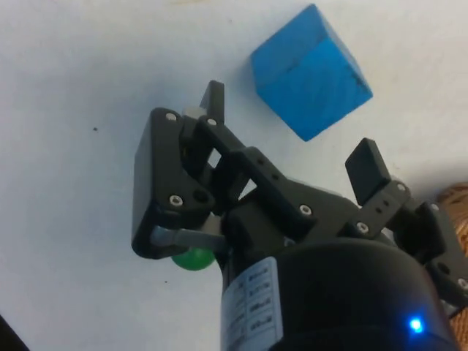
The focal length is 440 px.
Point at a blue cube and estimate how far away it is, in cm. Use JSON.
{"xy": [311, 73], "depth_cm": 24.2}
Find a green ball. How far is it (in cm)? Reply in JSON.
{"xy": [194, 259], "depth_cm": 35.8}
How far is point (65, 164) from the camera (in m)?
0.34
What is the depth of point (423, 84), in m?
0.31
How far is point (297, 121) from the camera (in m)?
0.26
